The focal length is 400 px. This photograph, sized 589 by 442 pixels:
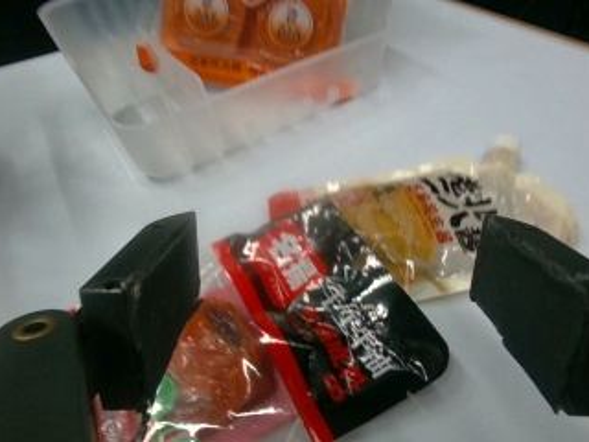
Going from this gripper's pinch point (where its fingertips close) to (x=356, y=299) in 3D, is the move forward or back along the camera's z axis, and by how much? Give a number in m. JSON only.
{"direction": "forward", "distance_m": 0.068}

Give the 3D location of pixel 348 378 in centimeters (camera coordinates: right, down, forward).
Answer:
(2.2, 6.4, 16.3)

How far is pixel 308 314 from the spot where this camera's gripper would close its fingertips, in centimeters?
7.9

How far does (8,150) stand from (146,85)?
0.125 m

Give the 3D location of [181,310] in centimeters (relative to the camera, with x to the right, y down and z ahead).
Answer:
(-2.4, 1.9, 8.7)

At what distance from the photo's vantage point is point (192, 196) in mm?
271

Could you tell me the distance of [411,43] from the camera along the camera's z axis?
394 millimetres

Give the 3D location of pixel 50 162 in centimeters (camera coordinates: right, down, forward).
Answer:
(-19.1, -4.6, 31.2)

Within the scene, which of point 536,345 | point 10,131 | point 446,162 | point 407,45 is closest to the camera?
point 536,345

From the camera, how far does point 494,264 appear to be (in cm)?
8.9

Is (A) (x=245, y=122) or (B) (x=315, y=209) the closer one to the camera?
(B) (x=315, y=209)

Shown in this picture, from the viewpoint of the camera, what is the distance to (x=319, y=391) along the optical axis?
0.530 ft

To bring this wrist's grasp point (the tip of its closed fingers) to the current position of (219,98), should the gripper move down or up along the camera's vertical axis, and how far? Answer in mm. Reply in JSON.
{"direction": "up", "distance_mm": 84}

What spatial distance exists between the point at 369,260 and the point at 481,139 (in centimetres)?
15.9

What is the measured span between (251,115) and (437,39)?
0.233 m

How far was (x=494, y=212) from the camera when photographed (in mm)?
225

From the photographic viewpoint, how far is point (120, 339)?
0.219 ft

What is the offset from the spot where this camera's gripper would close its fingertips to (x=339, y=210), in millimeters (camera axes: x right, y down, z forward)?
(15, -12, 101)

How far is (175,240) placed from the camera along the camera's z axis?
0.273 feet

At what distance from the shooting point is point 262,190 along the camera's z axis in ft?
0.880

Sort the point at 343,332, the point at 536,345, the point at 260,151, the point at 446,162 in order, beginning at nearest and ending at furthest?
the point at 536,345
the point at 343,332
the point at 446,162
the point at 260,151

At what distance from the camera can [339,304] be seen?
0.596 ft

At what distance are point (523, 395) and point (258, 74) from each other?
0.950ft

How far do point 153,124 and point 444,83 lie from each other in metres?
0.241

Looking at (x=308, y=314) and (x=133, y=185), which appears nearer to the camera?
(x=308, y=314)

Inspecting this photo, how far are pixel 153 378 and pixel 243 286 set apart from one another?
0.392 feet
